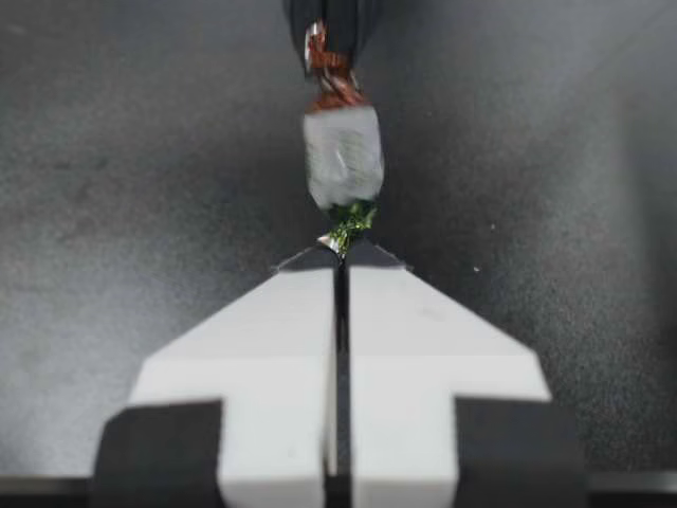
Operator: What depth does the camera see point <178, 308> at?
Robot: I'd estimate 0.363 m.
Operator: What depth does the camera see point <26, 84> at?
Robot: I'd estimate 0.444 m.
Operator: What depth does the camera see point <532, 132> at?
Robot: I'd estimate 0.396 m.
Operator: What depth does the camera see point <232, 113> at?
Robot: I'd estimate 0.419 m.
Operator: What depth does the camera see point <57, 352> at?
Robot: I'd estimate 0.357 m.
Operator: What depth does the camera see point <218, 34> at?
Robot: I'd estimate 0.450 m.
